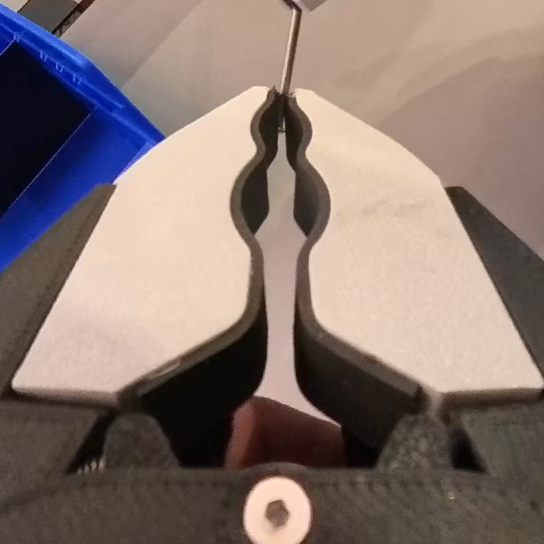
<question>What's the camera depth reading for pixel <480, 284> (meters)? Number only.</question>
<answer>0.079</answer>
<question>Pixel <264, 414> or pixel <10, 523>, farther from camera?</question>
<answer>pixel <264, 414></answer>
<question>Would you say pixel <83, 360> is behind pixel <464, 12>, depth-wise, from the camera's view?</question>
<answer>No.</answer>
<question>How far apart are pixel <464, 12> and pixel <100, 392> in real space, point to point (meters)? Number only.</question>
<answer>0.271</answer>
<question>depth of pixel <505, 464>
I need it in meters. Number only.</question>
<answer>0.063</answer>
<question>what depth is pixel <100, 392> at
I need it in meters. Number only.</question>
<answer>0.068</answer>
